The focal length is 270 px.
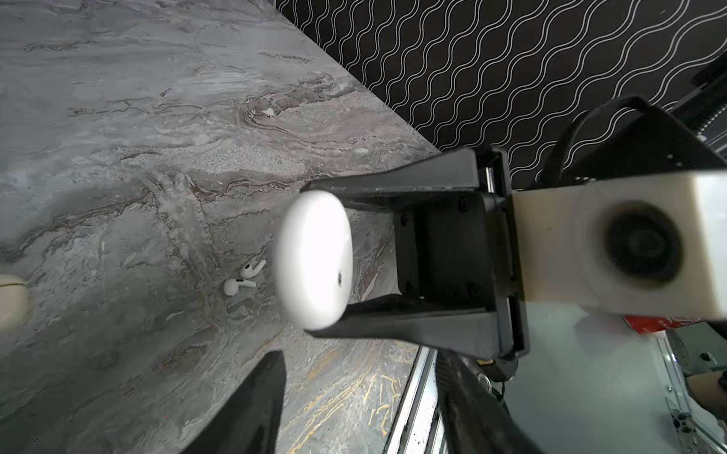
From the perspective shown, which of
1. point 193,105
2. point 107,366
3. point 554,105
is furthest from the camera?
point 554,105

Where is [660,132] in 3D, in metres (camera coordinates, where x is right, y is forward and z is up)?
(0.147, 0.130, 0.044)

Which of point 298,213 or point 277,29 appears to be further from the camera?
point 277,29

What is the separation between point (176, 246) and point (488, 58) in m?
0.633

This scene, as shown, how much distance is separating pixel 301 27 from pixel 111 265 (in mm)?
721

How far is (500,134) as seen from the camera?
1.986 feet

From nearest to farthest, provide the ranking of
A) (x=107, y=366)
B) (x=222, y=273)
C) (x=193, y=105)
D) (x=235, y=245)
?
1. (x=107, y=366)
2. (x=222, y=273)
3. (x=235, y=245)
4. (x=193, y=105)

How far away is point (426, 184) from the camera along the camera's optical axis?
4.68 inches

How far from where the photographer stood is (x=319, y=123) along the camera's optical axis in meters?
0.500

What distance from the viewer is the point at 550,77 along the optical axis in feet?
1.658

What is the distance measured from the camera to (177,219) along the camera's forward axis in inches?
11.87

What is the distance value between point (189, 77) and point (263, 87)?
0.116 meters

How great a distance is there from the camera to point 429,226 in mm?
157

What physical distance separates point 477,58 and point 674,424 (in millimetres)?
752

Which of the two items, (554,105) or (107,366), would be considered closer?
(107,366)

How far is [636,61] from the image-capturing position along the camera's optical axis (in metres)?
0.438

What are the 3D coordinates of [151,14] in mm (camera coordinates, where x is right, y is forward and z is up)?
(-375, 449, 351)

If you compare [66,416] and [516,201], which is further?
[66,416]

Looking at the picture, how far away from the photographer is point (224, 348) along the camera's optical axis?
0.861 ft

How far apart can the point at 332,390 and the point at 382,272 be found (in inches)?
6.14

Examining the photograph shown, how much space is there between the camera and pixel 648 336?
62.8cm

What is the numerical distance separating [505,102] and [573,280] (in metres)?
0.579

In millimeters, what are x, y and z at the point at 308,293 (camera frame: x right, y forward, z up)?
(-18, 86, -20)
